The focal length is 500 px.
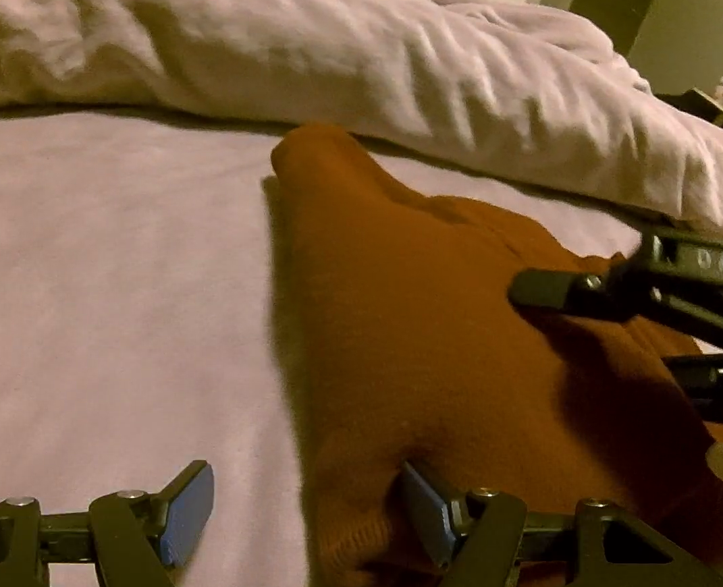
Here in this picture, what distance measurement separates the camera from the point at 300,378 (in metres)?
0.219

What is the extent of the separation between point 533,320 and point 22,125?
15.31 inches

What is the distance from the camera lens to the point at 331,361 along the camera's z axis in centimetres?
17.7

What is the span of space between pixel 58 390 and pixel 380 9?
1.274 feet

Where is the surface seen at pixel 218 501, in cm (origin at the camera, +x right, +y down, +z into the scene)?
(-5.0, 7.4, 16.3)

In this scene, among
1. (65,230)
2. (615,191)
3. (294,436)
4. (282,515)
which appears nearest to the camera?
(282,515)

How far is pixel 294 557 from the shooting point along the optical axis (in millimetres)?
155

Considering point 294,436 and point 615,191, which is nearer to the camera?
point 294,436

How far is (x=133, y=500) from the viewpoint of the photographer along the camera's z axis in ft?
0.299

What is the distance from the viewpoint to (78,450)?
159 millimetres

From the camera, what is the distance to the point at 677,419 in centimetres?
15.9

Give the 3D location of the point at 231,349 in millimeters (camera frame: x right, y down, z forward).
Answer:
(-58, 25, 220)

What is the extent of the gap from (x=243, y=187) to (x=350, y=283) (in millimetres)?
169

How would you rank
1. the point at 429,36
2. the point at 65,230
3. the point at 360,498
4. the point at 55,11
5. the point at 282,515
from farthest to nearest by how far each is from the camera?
the point at 429,36 → the point at 55,11 → the point at 65,230 → the point at 282,515 → the point at 360,498

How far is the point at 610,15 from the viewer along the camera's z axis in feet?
9.076

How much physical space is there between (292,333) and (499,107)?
1.001 ft

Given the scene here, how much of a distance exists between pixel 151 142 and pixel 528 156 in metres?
0.332

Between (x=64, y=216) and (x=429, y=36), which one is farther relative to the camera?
(x=429, y=36)

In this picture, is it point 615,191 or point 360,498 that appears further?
point 615,191

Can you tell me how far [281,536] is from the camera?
160mm

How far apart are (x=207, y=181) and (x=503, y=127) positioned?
266mm

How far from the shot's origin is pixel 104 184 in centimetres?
29.0

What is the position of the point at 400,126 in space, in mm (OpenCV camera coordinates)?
(35, -143, 414)
